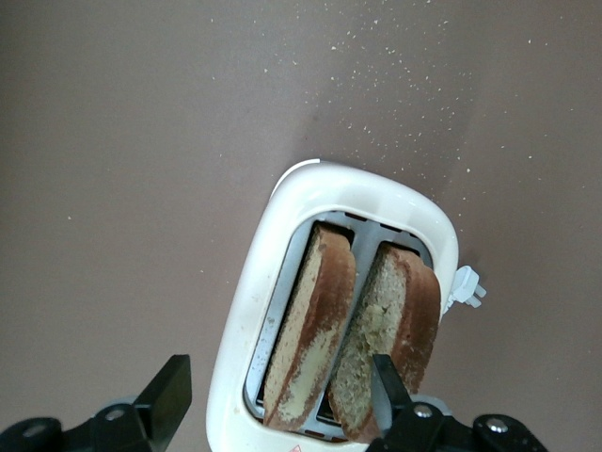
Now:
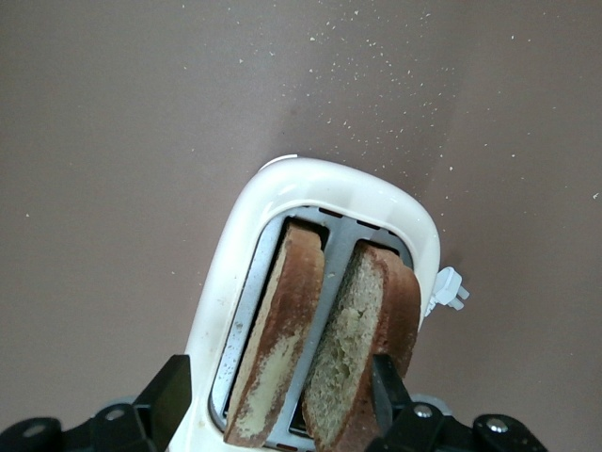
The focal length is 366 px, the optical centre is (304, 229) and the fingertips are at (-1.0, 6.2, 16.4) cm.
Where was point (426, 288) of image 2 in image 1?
[445, 286]
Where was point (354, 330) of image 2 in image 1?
[378, 325]
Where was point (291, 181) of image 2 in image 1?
[319, 187]
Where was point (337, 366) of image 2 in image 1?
[362, 358]
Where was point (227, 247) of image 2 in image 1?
[260, 248]
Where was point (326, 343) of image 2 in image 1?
[351, 337]
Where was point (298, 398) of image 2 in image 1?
[325, 388]
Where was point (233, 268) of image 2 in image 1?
[267, 268]
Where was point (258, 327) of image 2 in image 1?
[294, 322]
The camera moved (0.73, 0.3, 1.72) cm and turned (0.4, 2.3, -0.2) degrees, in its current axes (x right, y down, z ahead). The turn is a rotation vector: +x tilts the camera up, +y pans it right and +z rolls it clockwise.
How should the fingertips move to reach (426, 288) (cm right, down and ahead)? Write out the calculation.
In image 1: (445, 286)
Lens distortion: small
With the camera's turn undone = (445, 286) rotated by (-0.4, -2.3, 0.2) degrees = (428, 288)
Disparity in x = 428 - 426 = 2 px, too small to triangulate
Estimated depth ≈ 20.4 cm
Right of the camera = (x - centre x) · depth / focal length = (426 - 304) · 20.4 / 366 = 6.8 cm
Down from the camera = (y - centre y) · depth / focal length = (288 - 229) · 20.4 / 366 = 3.3 cm
From the fingertips = (right, down, depth) - fingertips = (6.8, 3.3, 20.4) - (-1.0, 6.2, 16.4) = (7.8, -2.9, 4.0) cm
Between the fingers? no
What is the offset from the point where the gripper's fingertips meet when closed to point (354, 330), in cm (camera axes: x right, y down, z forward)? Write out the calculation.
In image 1: (378, 325)
Lens distortion: small
With the camera's turn undone = (378, 325) rotated by (-0.4, -2.3, 0.2) degrees = (363, 327)
Disparity in x = 363 - 354 = 9 px, too small to triangulate
Estimated depth ≈ 17.2 cm
Right of the camera = (x - centre x) · depth / focal length = (354 - 304) · 17.2 / 366 = 2.3 cm
Down from the camera = (y - centre y) · depth / focal length = (330 - 229) · 17.2 / 366 = 4.7 cm
From the fingertips = (right, down, depth) - fingertips = (2.3, 4.7, 17.2) - (-1.0, 6.2, 16.4) = (3.3, -1.5, 0.8) cm
Between the fingers? maybe
